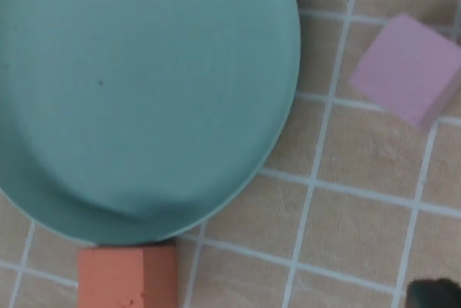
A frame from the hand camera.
(1) Tell me the width of the pink block in the real world. Use a full sentence.
Solution: Width-wise, the pink block comes in at 3.9 cm.
(2) how far away is the orange-red cube from the camera in this shot
Use a full sentence.
Solution: The estimated depth of the orange-red cube from the camera is 32.3 cm.
